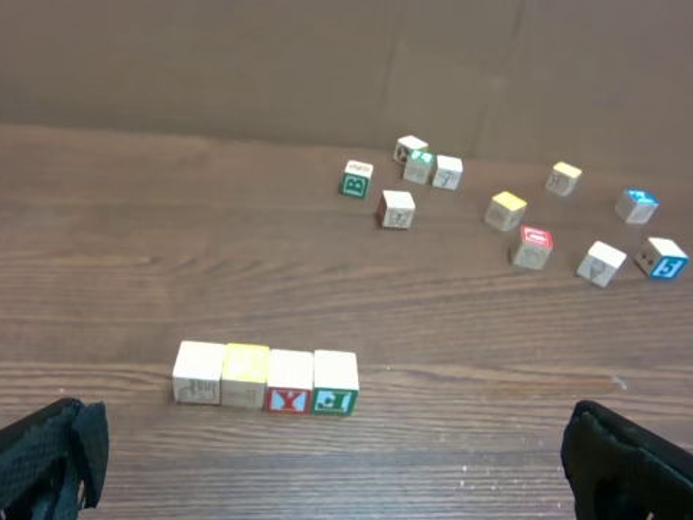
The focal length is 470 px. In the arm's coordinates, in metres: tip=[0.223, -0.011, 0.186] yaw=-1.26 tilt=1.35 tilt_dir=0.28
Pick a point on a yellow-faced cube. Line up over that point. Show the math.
Yellow-faced cube: pixel (246, 367)
Where the gripper would land: below the image
Offset right in the image ≈ -0.024 m
Offset up in the image ≈ 0.143 m
Image right, in the arm's axes = (cos(yaw), sin(yaw)) = (cos(-1.26), sin(-1.26)) = (0.306, -0.952)
Image up, in the arm's axes = (-sin(yaw), cos(yaw)) = (0.952, 0.306)
Move = offset right × image right + offset up × image up = -0.024 × (0.306, -0.952) + 0.143 × (0.952, 0.306) = (0.129, 0.067) m
Target = tip + move = (0.223, -0.011) + (0.129, 0.067) = (0.352, 0.056) m
Distance to move = √(0.129² + 0.067²) = 0.145 m
Lined up already (within 0.02 m)? 0.145 ≥ 0.02, so no
